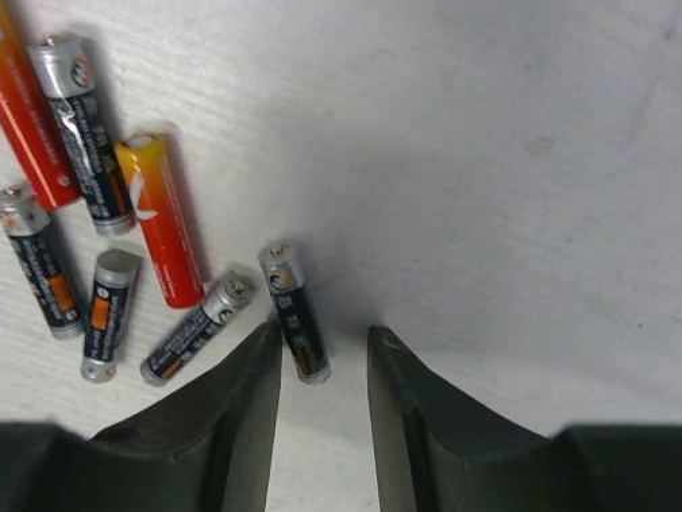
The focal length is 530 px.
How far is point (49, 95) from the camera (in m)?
0.104
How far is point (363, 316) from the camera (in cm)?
14.6
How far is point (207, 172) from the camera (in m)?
0.122
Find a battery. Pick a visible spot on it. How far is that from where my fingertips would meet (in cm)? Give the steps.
Where the fingertips would meet: pixel (321, 335), depth ≈ 14.9 cm
Battery: pixel (62, 70), depth ≈ 10.2 cm
Forward = object depth - fingertip depth = 10.2 - 14.9 = -4.7 cm
Right of the fingertips ≈ -4.9 cm
Down from the fingertips ≈ -5.7 cm
Straight-line distance = sqrt(forward^2 + right^2 + down^2) = sqrt((-4.7)^2 + (-4.9)^2 + (-5.7)^2) = 8.9 cm
